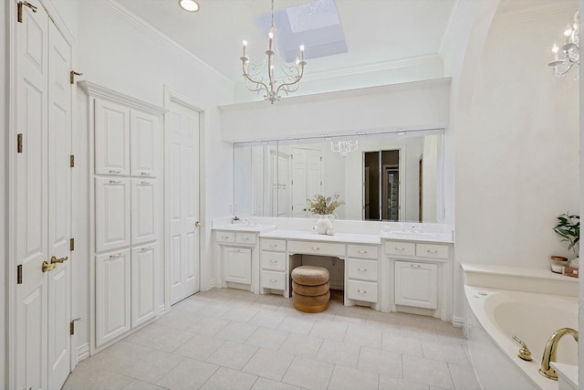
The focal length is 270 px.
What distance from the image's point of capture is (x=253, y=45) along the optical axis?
3.28 metres

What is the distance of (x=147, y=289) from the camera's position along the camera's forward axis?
271 cm

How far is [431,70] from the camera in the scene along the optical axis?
3.45m

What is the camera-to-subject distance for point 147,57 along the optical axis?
2.86m

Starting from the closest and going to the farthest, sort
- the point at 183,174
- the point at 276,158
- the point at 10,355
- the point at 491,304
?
the point at 10,355 → the point at 491,304 → the point at 183,174 → the point at 276,158

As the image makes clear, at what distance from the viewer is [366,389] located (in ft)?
6.07

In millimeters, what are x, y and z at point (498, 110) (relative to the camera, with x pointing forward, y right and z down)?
(2623, 2021, -821)

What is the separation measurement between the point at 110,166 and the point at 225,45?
1981mm

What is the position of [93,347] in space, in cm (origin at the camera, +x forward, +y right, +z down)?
(224, -166, 127)

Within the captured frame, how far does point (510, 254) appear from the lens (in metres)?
2.61

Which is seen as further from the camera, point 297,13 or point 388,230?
point 388,230

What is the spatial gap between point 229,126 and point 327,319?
2956 mm

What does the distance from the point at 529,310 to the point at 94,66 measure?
4128mm

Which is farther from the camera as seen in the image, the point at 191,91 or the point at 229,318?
the point at 191,91

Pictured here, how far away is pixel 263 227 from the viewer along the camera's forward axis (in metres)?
3.91

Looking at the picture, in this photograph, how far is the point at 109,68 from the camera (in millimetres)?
2443

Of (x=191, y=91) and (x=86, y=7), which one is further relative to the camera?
(x=191, y=91)

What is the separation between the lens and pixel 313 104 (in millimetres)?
3611

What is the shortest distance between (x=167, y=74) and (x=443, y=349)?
3.97 metres

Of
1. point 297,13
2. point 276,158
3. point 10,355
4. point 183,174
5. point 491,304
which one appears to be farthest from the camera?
point 276,158

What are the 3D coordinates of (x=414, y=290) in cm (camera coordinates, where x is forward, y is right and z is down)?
(296, 135, 106)

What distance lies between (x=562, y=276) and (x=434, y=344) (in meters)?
1.23

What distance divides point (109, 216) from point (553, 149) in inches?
160
